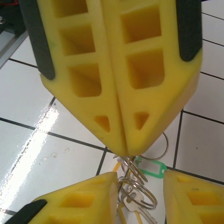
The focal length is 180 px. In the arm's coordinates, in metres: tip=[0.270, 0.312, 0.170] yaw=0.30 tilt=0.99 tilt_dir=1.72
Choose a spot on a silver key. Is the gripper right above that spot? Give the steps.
Silver key: at (134, 206)
Spot straight below the gripper: (113, 203)
Gap right in the image ≈ 0.026 m
Gap up in the image ≈ -0.003 m
Image right, in the arm's axes = (cos(yaw), sin(yaw)) = (cos(0.30), sin(0.30)) = (0.955, 0.296)
Image up, in the arm's axes = (-sin(yaw), cos(yaw)) = (-0.296, 0.955)
Move = gap right * image right + gap up * image up = 0.026 * (0.955, 0.296) + (-0.003) * (-0.296, 0.955) = (0.026, 0.005) m
Target = tip + move = (0.270, 0.312) + (0.026, 0.005) = (0.296, 0.317) m
Length of the move = sqrt(0.026^2 + 0.005^2) = 0.026 m
Lined up (within 0.02 m)? 0.026 >= 0.02, so no
